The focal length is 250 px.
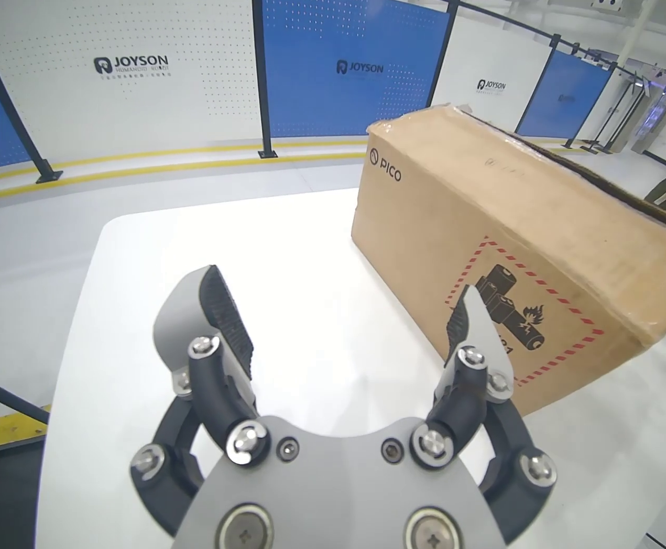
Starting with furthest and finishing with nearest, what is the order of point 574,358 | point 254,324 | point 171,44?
point 171,44 > point 254,324 > point 574,358

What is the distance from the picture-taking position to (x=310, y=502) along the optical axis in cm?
5.1

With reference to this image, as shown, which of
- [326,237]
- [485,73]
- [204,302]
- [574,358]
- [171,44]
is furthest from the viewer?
[485,73]

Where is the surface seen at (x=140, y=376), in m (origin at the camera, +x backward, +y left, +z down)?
(-0.235, 0.186, 0.099)

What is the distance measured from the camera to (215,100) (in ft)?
5.268

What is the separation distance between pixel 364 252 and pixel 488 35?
2765mm

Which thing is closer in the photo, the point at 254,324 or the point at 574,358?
the point at 574,358

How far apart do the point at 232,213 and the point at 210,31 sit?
1.674 metres

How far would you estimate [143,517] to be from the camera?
16.7 cm

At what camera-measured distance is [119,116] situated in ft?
4.830

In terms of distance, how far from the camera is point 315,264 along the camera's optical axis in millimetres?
367

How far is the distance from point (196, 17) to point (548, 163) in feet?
6.428

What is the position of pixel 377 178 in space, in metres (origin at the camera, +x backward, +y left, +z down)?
(-0.294, -0.052, -0.113)

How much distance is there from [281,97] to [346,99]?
0.506 meters

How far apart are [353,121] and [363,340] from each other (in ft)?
7.234

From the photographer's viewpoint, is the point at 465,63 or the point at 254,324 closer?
the point at 254,324

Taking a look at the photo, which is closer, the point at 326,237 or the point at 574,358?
the point at 574,358

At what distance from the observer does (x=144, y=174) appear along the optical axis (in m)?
1.676

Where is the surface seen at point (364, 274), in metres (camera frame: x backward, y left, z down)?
(-0.356, -0.046, 0.000)

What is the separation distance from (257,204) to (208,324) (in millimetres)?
409

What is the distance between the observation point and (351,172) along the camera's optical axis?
1.881 metres

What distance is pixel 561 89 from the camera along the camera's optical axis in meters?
2.449

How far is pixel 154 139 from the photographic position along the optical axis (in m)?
1.641
